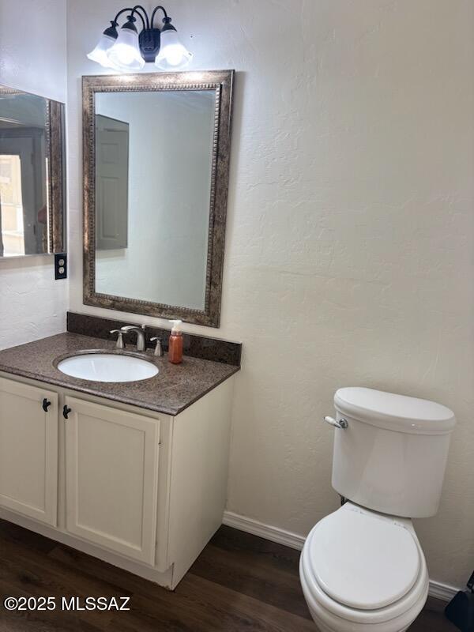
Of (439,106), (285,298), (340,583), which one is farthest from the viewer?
(285,298)

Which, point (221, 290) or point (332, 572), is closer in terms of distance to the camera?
point (332, 572)

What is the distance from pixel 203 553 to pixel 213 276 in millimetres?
1178

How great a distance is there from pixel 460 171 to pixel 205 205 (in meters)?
0.97

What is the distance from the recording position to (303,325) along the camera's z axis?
1.93 meters

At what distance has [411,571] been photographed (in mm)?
1381

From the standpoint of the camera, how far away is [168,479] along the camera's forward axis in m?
1.66

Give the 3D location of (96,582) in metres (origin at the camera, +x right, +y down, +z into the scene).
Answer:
(-0.54, 1.02, 1.83)

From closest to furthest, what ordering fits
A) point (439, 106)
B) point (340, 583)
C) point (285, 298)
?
point (340, 583), point (439, 106), point (285, 298)

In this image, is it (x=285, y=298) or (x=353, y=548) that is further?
(x=285, y=298)

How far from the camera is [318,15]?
171 centimetres

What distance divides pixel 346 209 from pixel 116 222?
1.04 metres

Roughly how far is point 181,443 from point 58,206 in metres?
1.23

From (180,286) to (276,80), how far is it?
908 millimetres

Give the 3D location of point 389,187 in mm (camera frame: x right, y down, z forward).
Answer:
(547, -461, 1717)

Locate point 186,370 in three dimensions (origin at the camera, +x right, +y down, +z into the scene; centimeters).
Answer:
(-21, 22, 195)

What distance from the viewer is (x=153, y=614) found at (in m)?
1.72

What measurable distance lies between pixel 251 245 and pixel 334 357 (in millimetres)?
564

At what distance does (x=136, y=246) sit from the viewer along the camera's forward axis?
2.16m

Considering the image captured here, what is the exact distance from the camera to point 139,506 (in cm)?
172

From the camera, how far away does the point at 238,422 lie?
2.12 metres

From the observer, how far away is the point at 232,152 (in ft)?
6.29

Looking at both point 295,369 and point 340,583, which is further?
point 295,369
